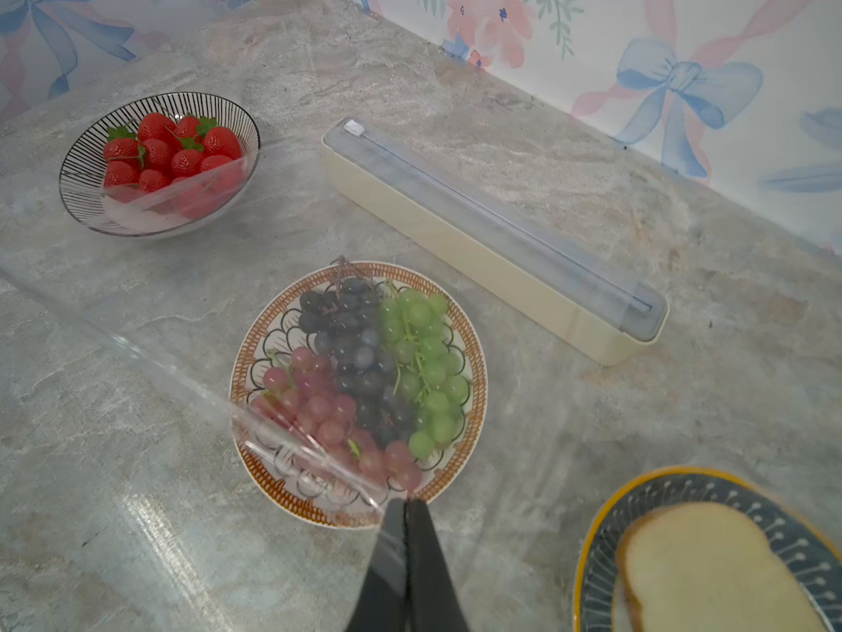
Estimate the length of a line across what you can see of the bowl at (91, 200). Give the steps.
True size ≈ 19.6 cm
Edge pixels: (61, 165), (256, 165)
Size in the image = 256 - 61 = 195 px
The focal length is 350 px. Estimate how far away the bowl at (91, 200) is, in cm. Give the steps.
Depth = focal length · true size / size in the image = 350 · 19.6 / 195 = 35.2 cm
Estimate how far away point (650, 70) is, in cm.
42.1
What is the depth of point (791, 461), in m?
0.304
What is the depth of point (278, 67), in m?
0.511
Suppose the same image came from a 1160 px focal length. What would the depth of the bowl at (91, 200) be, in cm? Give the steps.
Depth = focal length · true size / size in the image = 1160 · 19.6 / 195 = 116.6 cm
